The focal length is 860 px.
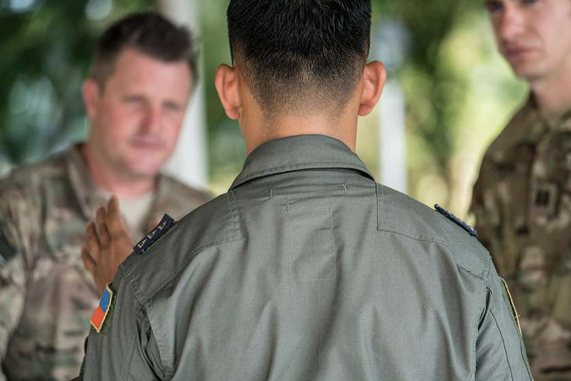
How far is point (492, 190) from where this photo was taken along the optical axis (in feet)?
9.07

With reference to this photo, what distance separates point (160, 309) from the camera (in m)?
1.35

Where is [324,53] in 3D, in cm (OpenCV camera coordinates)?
(6, -23, 142)

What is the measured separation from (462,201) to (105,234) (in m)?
8.44

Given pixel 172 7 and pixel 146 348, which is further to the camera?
pixel 172 7

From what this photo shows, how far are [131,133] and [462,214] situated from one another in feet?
23.3

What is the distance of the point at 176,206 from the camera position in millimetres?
2890

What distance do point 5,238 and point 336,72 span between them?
1.50 meters

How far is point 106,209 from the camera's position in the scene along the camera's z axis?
2071mm

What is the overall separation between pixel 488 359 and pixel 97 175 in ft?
5.79

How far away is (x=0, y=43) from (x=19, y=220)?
313 cm

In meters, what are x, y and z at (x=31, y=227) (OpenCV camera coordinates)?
(-0.77, 0.11, 2.64)

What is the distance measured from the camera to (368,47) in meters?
1.49

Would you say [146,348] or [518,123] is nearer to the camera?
[146,348]

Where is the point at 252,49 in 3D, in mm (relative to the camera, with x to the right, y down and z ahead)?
(-55, -237, 1443)

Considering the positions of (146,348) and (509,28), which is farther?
(509,28)

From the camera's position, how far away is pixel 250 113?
4.80ft

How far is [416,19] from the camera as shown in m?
7.45

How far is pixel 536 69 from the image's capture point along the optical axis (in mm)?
2554

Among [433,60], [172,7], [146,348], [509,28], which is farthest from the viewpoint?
[433,60]

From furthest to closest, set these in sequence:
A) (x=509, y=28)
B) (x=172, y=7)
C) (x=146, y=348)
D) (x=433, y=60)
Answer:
(x=433, y=60)
(x=172, y=7)
(x=509, y=28)
(x=146, y=348)

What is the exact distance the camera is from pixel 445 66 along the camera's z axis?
26.5 ft

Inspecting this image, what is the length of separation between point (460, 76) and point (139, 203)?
6.24 metres
